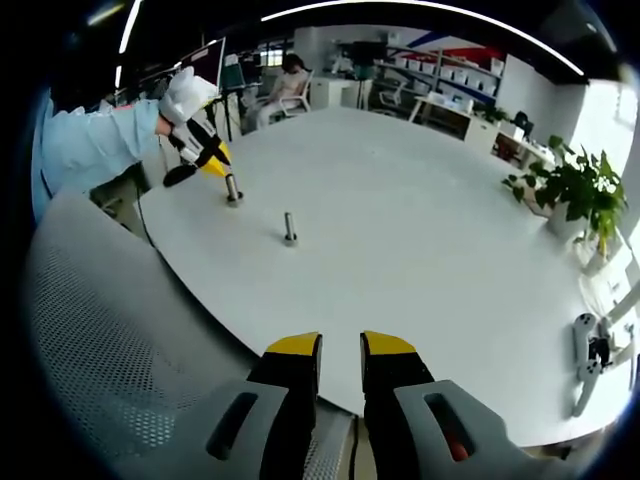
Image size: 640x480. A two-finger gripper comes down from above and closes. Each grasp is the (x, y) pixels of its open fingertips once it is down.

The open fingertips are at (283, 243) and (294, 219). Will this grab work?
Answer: Yes

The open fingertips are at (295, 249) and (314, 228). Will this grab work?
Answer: No

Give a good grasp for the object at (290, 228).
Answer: [[278, 227], [302, 233]]

